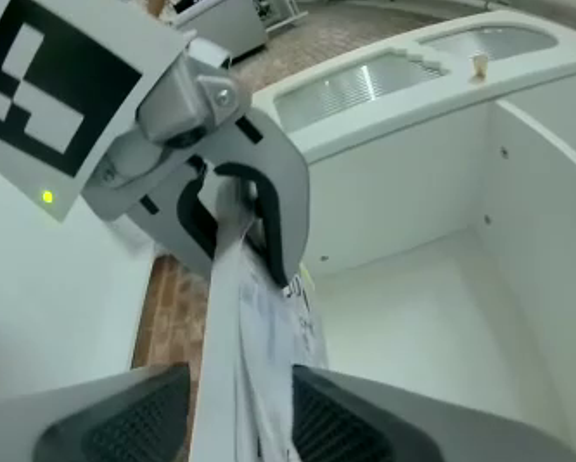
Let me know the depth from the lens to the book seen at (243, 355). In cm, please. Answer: 10.7 cm
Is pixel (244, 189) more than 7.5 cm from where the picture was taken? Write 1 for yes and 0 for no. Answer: 1
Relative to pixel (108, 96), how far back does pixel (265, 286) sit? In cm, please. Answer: 9.2 cm
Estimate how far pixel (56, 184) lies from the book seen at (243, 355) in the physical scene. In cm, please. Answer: 10.7 cm
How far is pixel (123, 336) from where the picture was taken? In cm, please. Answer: 53.7 cm
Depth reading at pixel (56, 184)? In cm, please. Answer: 7.6 cm
